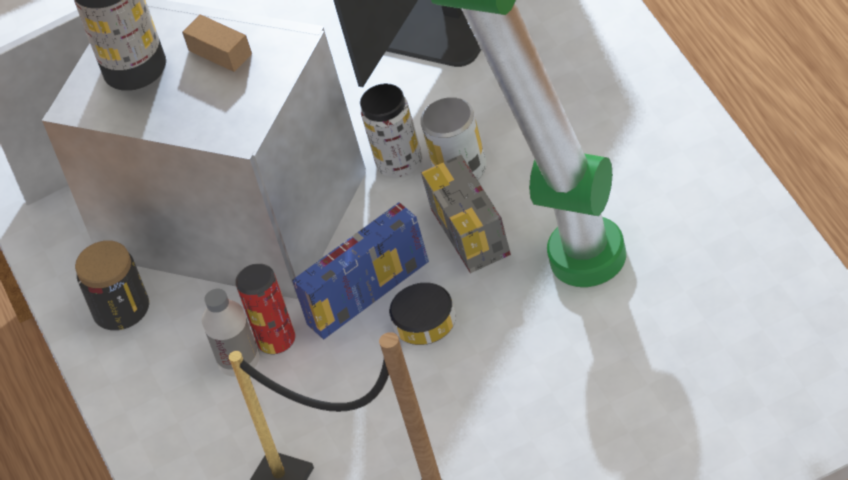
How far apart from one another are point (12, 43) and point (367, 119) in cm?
49.2

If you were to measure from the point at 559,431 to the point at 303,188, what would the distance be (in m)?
0.49

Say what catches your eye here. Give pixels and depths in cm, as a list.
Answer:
- jar (111, 285): 405.3 cm
- bottle (228, 331): 396.4 cm

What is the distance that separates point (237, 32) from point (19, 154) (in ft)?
1.41

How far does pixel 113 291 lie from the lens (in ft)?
13.31

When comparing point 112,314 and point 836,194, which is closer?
point 112,314

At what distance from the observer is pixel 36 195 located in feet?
14.11

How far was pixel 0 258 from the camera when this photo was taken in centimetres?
509.2

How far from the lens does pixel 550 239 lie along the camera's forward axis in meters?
4.04

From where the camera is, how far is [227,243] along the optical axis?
4062 millimetres

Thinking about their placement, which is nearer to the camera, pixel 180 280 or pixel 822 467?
pixel 822 467

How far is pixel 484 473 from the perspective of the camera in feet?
12.64

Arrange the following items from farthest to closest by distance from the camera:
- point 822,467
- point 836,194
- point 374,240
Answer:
point 836,194, point 374,240, point 822,467

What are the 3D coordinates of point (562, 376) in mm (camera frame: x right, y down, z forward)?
(179, 177, 3931)

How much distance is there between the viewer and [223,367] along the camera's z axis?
4.03m

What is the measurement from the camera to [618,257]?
4.00 metres

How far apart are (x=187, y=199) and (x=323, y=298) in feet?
0.73

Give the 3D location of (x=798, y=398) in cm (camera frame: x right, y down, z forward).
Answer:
(47.3, 20.0, 383.8)
